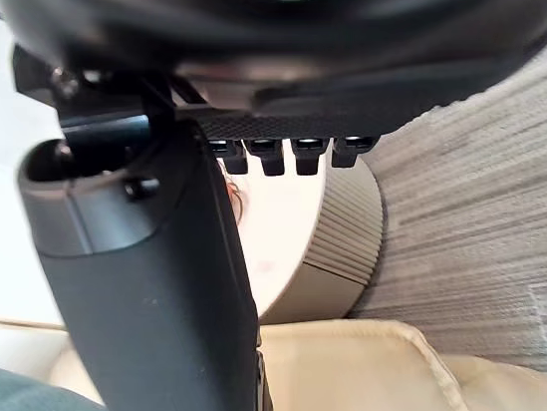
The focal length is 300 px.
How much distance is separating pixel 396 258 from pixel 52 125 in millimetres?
1020

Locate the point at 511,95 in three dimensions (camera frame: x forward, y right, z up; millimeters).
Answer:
(614, 488, 225)

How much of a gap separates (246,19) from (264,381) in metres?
0.09

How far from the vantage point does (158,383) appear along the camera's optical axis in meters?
0.06

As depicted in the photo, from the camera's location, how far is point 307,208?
528 millimetres

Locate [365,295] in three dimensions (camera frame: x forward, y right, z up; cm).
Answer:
(67.4, 21.0, -20.5)

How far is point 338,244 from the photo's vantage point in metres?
0.59

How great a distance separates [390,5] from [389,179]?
0.76 meters

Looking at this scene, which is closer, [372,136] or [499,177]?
[372,136]

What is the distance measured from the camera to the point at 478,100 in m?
0.66

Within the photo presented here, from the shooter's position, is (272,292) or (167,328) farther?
(272,292)

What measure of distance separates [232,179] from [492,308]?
58.4 centimetres

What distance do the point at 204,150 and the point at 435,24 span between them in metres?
0.04

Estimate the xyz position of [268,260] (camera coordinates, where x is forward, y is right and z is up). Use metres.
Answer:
(0.542, -0.008, -0.101)

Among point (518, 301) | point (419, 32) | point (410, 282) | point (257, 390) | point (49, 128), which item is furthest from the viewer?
point (49, 128)

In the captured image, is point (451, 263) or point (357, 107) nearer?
point (357, 107)

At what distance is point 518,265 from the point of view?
0.51m

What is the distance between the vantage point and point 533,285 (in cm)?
48.5

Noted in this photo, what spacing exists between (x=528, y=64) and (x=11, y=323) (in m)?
1.29

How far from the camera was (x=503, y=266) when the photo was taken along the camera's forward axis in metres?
0.52

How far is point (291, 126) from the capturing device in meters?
0.07

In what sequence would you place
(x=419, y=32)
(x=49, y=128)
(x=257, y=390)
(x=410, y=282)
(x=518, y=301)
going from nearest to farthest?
(x=419, y=32) → (x=257, y=390) → (x=518, y=301) → (x=410, y=282) → (x=49, y=128)

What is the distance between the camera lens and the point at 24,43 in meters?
0.05
